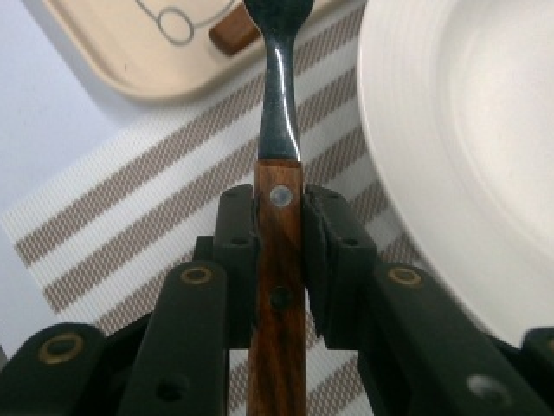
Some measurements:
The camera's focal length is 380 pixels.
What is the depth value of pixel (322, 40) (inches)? 6.7 inches.
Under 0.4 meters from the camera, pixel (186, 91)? Yes.
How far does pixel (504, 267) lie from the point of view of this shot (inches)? 4.7 inches.
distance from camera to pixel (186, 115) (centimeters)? 15.8 centimeters.
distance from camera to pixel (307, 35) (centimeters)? 16.9 centimeters.
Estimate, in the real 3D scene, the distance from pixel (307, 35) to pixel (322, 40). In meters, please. 0.007 meters.
